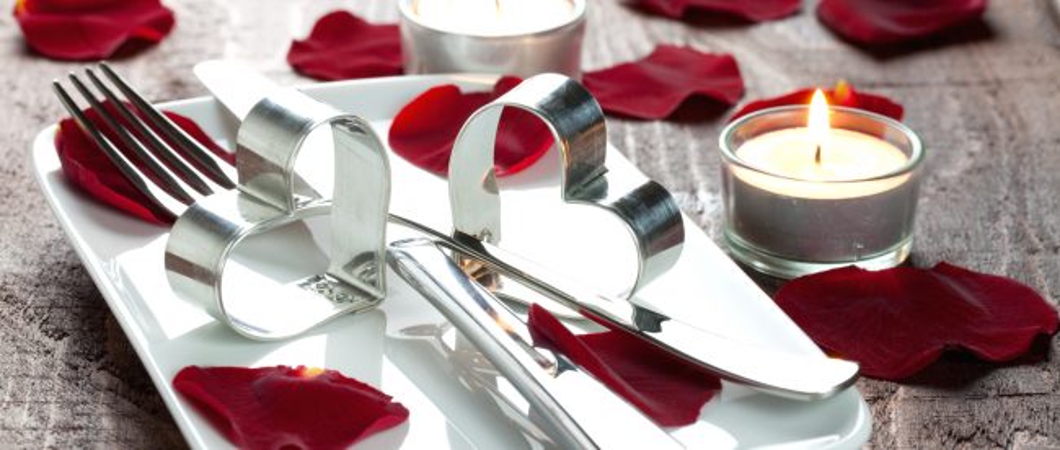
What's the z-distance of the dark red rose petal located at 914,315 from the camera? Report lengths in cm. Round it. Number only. 50
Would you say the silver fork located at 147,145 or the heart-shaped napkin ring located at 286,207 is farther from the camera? silver fork
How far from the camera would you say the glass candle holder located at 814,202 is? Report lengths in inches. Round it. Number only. 21
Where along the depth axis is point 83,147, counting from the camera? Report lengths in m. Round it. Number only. 0.55
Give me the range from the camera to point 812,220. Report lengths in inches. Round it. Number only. 21
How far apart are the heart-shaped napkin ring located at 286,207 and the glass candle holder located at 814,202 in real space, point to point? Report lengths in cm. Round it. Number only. 14
